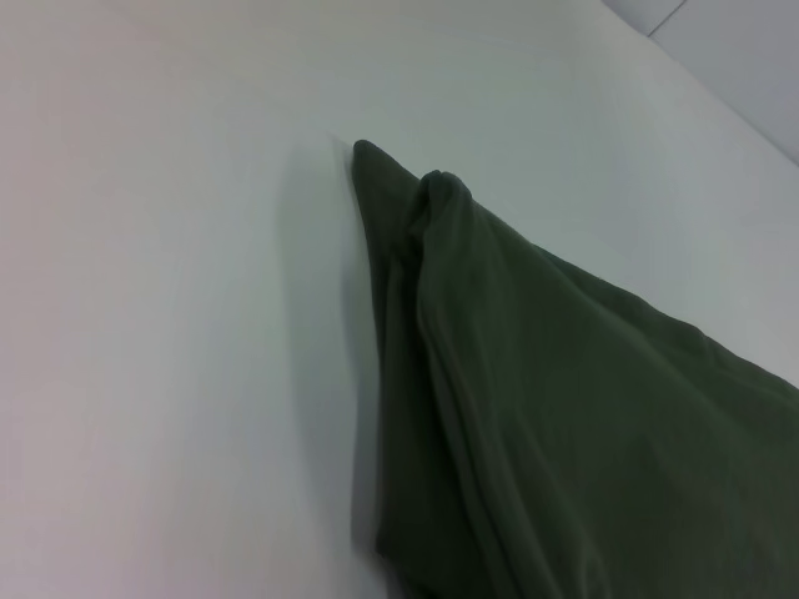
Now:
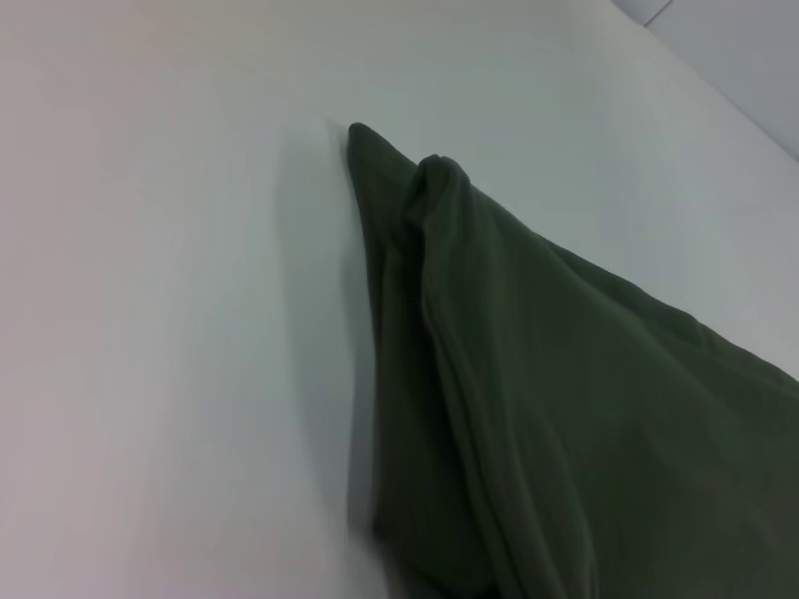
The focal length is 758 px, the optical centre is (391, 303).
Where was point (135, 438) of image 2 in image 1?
[142, 453]
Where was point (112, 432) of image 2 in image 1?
[121, 447]
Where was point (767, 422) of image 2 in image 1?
[768, 432]
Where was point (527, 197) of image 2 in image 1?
[529, 210]
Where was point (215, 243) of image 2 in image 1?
[220, 260]
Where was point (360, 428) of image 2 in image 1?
[362, 441]
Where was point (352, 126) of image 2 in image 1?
[357, 144]
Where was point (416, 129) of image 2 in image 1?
[418, 143]
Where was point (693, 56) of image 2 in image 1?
[696, 65]
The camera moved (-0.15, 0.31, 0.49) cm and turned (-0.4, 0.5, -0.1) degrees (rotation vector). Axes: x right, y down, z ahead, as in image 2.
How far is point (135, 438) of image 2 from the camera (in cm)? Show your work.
Match in image 1: (142, 453)
Lens distortion: small
Without the rotation = (142, 453) rotated by (0.4, -0.5, 0.1) degrees = (135, 447)
Parallax in y = 447 - 438 = 9 px, too small to triangulate
Depth ≈ 17.9 cm
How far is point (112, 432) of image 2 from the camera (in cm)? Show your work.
Match in image 1: (121, 447)
Lens distortion: small
Without the rotation = (121, 447) rotated by (0.4, -0.5, 0.1) degrees = (114, 441)
Parallax in y = 441 - 432 = 9 px, too small to triangulate
Depth ≈ 17.6 cm
